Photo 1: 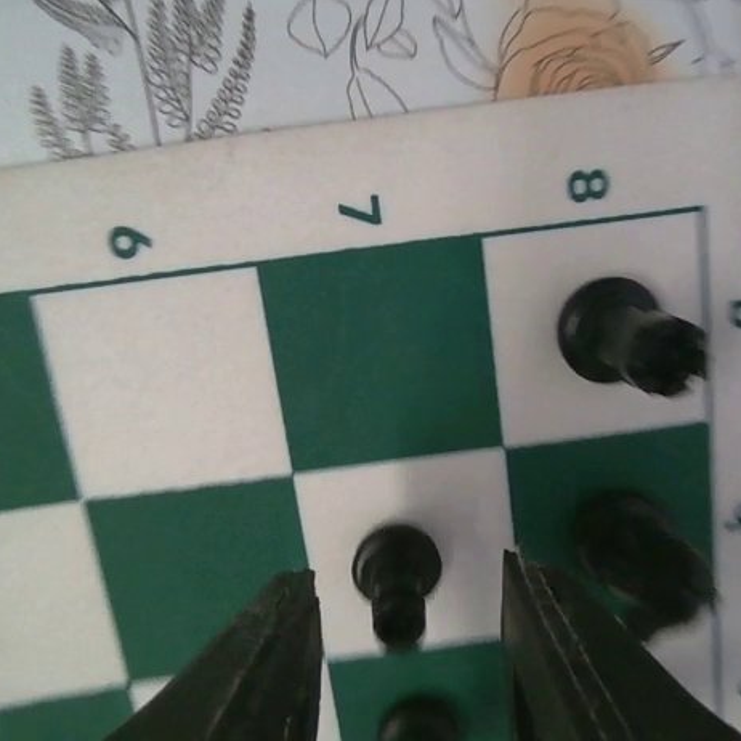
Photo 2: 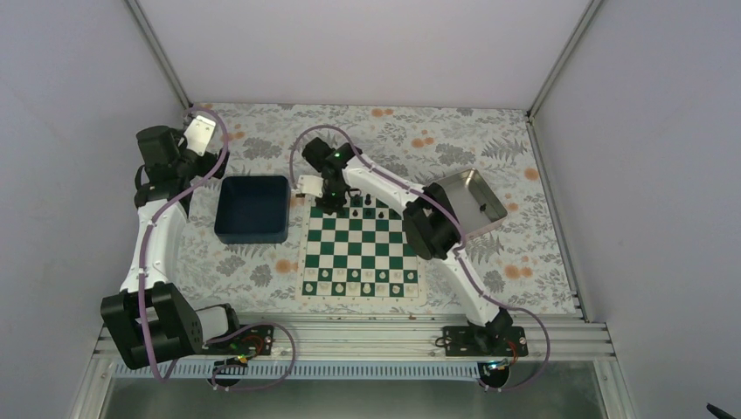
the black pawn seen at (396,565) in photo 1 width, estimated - 14 millimetres
